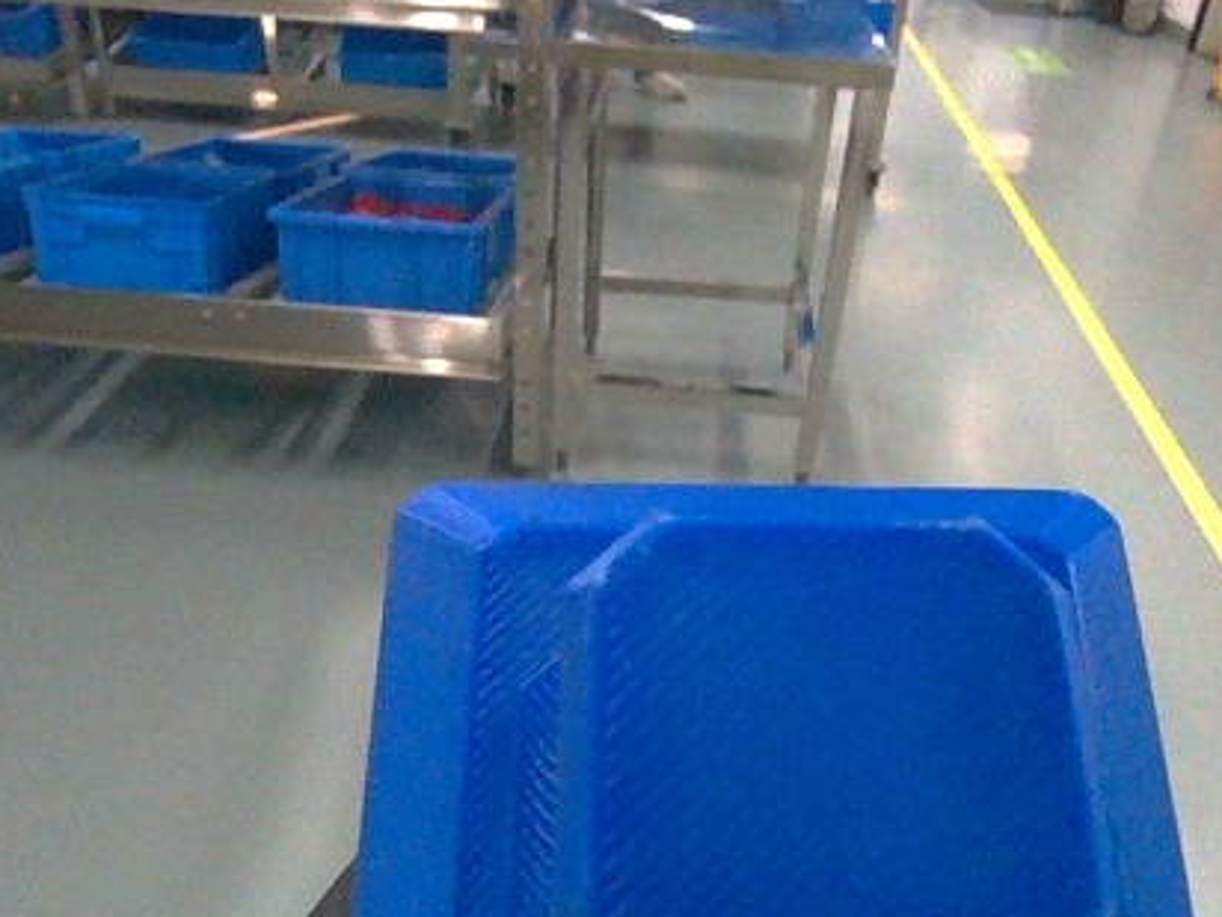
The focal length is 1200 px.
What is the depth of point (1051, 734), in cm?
6.4
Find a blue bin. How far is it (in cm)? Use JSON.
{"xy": [398, 241], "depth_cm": 197.0}
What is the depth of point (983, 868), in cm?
6.2
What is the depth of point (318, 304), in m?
2.027
